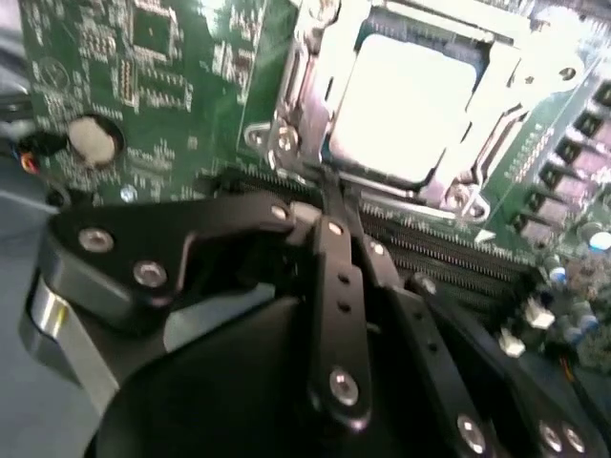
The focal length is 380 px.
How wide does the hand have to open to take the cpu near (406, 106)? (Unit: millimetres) Around 41 millimetres, I'd say.
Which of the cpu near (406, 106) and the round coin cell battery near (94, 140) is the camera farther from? The more distant is the round coin cell battery.
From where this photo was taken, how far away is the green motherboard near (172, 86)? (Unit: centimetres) I'd estimate 14.5 centimetres.
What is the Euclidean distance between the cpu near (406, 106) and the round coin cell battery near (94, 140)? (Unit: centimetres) It comes to 12.5 centimetres.
